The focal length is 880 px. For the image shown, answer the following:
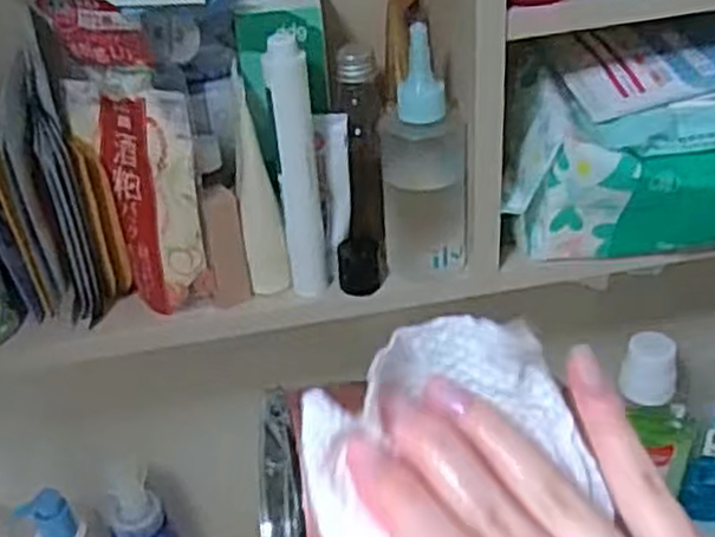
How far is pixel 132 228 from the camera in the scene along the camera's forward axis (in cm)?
51.4

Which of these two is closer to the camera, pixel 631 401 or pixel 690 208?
pixel 690 208

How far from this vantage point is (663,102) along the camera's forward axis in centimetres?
50.7

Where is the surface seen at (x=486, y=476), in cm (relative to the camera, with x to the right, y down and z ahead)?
(3.2, 5.1, 21.8)

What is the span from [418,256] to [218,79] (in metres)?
0.16

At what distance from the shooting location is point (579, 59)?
0.54 metres

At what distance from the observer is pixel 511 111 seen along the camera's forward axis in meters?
0.56

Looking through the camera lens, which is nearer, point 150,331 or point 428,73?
point 428,73

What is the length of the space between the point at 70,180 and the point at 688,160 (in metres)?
0.35

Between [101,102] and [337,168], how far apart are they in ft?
0.46

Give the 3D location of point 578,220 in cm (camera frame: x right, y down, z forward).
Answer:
(13.1, -2.9, 53.0)

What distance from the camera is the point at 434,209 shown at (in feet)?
1.77

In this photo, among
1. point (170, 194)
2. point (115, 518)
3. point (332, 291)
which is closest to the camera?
point (170, 194)

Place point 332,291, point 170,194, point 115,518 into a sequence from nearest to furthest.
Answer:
point 170,194 → point 332,291 → point 115,518

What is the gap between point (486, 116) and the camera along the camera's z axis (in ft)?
1.60

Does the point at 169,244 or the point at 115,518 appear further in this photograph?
the point at 115,518

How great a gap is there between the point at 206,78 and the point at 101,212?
0.334 feet

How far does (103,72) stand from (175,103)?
0.04 meters

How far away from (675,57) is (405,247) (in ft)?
0.63

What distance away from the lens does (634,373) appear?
0.71 metres

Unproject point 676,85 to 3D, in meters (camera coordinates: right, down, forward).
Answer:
(0.182, -0.104, 0.511)

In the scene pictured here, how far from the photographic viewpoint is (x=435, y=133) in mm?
515

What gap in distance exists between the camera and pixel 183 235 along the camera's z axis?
1.636 feet
